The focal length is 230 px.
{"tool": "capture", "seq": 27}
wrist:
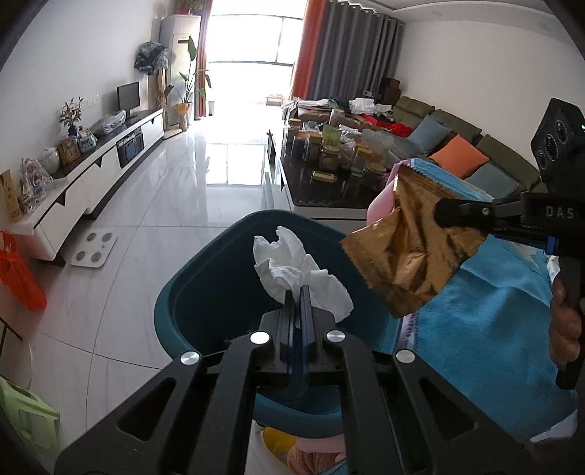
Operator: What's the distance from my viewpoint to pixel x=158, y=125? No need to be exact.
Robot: It's 1.9 meters away.
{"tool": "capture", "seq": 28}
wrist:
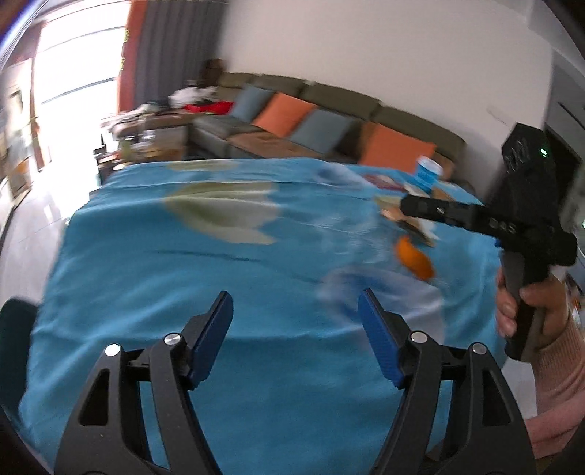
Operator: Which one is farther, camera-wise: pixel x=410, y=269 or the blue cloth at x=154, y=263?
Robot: It's pixel x=410, y=269.
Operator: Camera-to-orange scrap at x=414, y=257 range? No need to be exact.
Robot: 0.2 meters from the camera.
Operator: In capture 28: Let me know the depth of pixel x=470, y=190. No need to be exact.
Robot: The depth is 1.3 meters.
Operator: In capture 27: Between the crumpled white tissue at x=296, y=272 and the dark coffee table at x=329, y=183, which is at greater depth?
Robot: My answer is the dark coffee table.
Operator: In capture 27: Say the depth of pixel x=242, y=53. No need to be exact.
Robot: 2.8 meters, roughly.
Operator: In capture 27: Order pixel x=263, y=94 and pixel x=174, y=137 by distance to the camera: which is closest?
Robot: Pixel x=174, y=137, by the look of it.
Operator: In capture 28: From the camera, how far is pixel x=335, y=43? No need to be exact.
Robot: 1.6 meters or so.
